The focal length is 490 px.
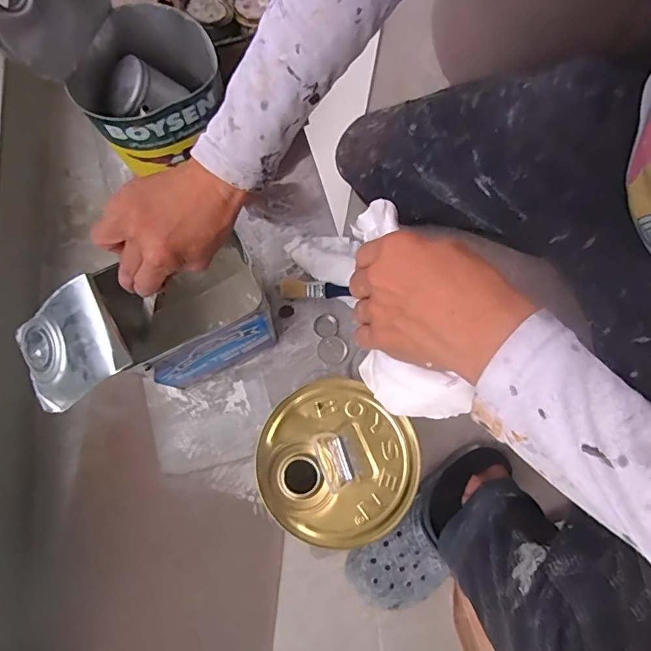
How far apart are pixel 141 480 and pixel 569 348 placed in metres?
0.629

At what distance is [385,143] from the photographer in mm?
619

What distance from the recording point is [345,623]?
629 millimetres

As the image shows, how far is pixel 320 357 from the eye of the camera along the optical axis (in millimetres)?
706

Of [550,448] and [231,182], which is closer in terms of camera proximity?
[550,448]

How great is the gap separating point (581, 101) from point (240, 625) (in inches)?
30.01

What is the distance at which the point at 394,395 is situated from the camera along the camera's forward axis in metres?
0.357

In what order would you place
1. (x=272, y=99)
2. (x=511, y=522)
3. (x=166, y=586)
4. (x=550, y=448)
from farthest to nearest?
(x=166, y=586), (x=511, y=522), (x=272, y=99), (x=550, y=448)

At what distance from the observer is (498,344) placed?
264 mm

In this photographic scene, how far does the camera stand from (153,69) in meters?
0.620

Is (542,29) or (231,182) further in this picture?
(542,29)

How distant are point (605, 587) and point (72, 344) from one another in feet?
1.510

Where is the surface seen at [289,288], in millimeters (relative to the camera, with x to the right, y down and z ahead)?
(-53, -53, 711)

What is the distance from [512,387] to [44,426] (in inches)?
24.58

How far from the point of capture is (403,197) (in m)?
0.628

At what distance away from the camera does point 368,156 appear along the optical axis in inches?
25.22

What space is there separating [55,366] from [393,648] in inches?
21.07

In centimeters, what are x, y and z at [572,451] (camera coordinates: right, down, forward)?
(12.4, 6.3, 24.7)

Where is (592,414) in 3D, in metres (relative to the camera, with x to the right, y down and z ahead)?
(0.129, 0.043, 0.237)

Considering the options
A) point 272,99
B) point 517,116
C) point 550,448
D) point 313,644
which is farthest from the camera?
point 313,644

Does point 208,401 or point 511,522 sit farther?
point 208,401

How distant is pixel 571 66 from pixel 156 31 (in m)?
0.495

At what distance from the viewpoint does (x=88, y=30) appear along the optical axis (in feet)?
1.815
